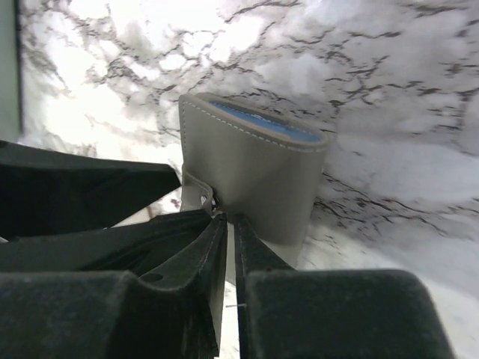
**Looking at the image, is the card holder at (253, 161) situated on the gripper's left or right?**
It's right for the card holder at (253, 161).

